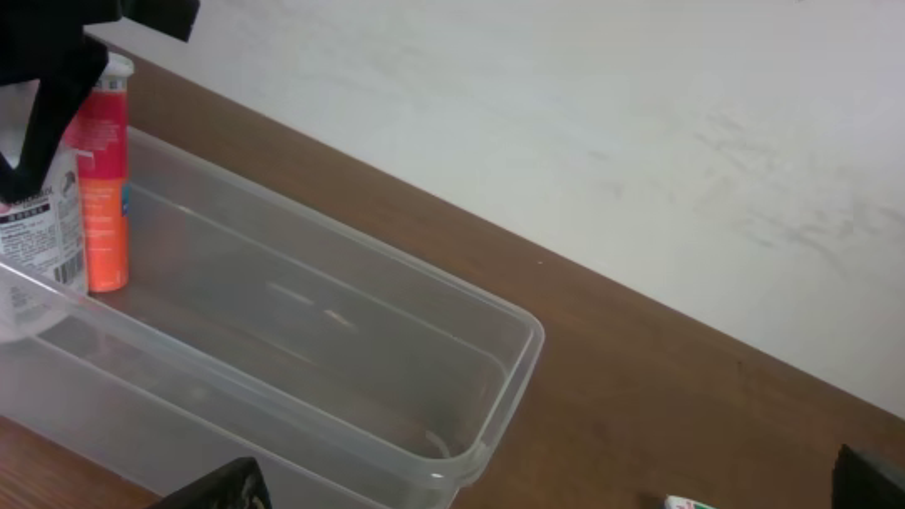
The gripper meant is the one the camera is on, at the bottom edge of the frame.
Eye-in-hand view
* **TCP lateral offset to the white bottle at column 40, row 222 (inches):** left: 10
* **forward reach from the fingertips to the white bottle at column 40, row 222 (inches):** 8
